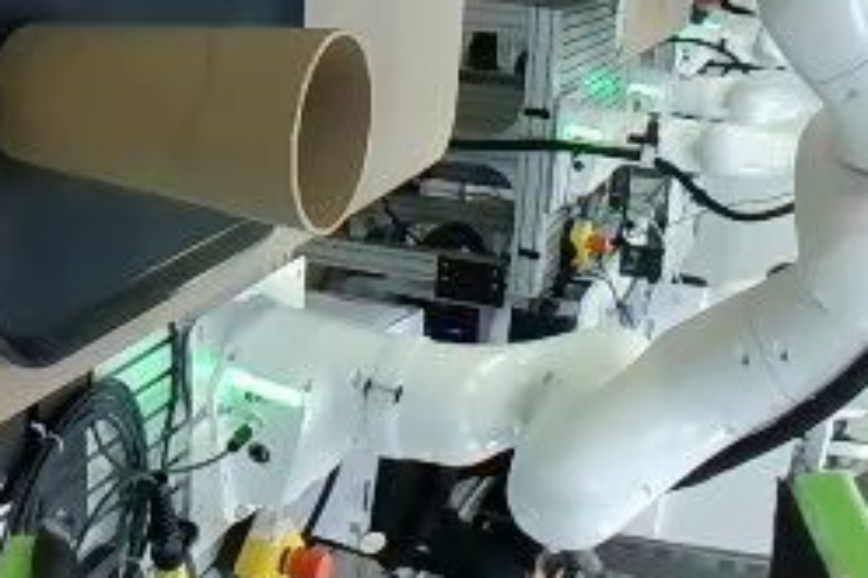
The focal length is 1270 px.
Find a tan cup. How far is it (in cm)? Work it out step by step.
Position in the image: (225, 120)
Opposite edges: (177, 198), (181, 30)
Size in pixels = sqrt((181 - 177)**2 + (198 - 30)**2) = 168 px
Real size ~ 7.0 cm
Distance from the camera = focal length * real size / size in pixels = 1270 * 7.0 / 168 = 52.9 cm
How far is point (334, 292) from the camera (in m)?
2.687
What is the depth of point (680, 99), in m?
3.008
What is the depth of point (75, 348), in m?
0.633
